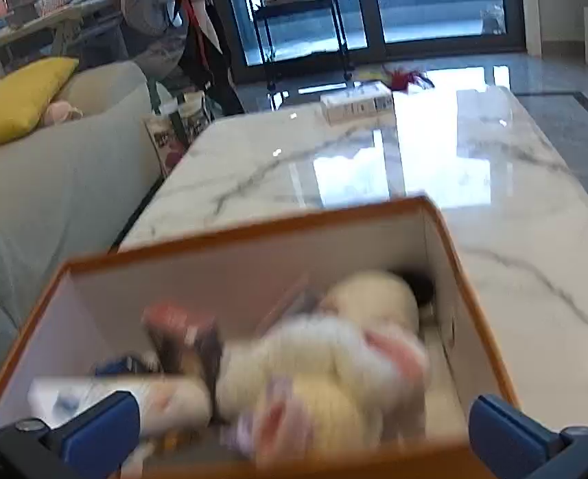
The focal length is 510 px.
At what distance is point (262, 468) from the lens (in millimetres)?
190

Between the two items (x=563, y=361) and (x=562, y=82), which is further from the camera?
(x=562, y=82)

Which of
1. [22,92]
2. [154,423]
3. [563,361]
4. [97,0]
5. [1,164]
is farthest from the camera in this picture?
[97,0]

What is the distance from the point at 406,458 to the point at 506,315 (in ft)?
0.798

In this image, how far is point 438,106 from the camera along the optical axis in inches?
32.07

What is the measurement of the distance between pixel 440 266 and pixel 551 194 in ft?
0.903

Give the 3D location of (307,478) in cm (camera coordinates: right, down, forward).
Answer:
(0.5, 9.5, 19.0)

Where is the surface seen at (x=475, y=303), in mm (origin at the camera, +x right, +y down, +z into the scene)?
(92, 32, 248)

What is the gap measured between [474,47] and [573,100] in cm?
92.8

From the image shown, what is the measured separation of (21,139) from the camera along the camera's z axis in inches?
50.18

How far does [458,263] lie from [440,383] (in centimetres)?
10.9

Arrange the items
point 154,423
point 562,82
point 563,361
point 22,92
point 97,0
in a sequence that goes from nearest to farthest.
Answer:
point 154,423 < point 563,361 < point 22,92 < point 97,0 < point 562,82

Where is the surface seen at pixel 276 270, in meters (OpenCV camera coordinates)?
(-0.013, 0.023, 0.382)

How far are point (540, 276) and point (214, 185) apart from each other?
460 millimetres

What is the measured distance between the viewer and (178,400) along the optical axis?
276 millimetres

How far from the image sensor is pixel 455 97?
829mm

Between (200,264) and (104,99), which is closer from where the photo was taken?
(200,264)

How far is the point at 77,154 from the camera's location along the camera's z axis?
1.164 meters

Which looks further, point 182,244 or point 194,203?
point 194,203

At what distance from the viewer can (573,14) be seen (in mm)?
2154

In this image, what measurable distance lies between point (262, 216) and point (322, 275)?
0.241m

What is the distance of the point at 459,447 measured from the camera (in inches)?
7.10

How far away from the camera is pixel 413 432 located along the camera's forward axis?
0.224m
